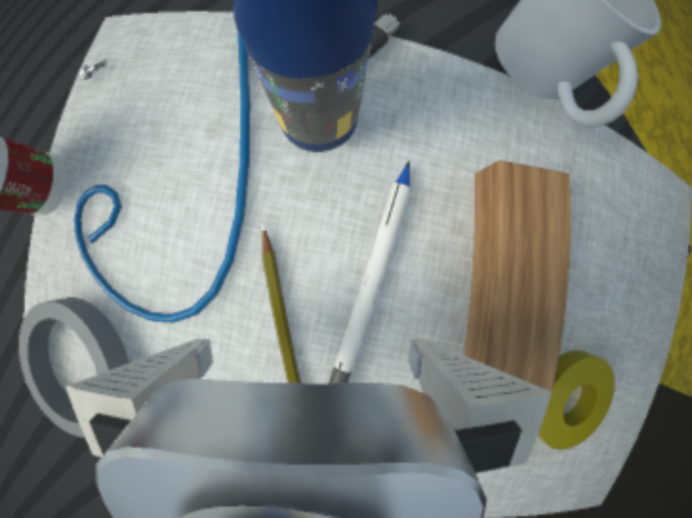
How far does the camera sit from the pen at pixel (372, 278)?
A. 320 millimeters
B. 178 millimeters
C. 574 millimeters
B
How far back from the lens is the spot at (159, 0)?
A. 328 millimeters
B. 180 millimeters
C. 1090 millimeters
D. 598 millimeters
B
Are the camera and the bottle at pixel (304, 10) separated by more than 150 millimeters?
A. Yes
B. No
B
